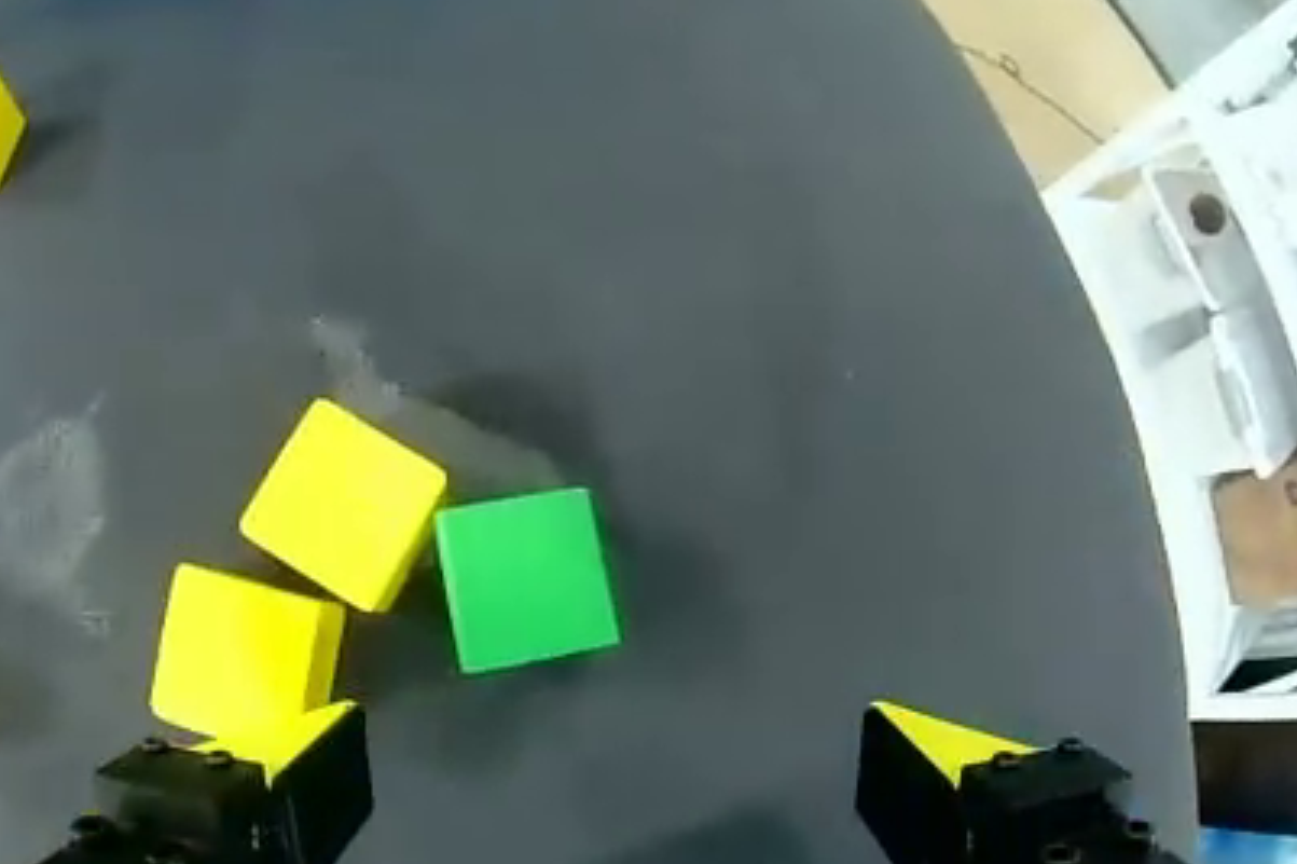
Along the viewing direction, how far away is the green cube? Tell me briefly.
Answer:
About 12 cm from the camera.
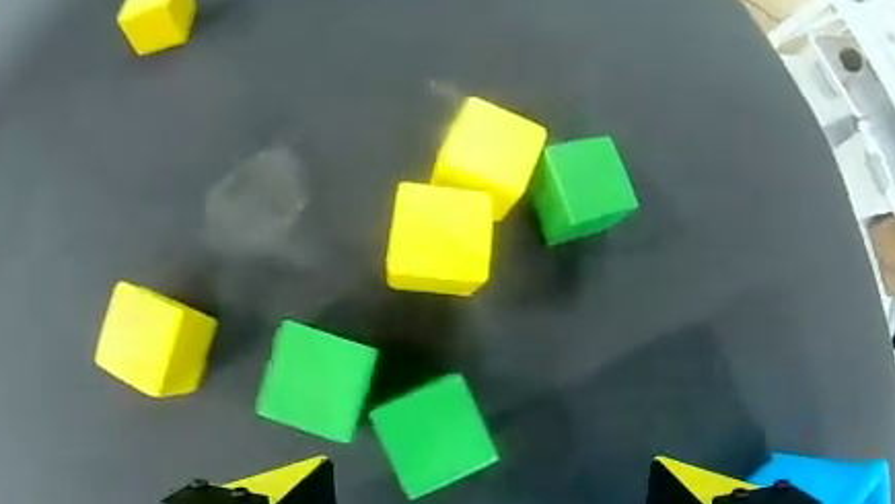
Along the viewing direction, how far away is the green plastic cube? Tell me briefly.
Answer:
About 12 cm from the camera.
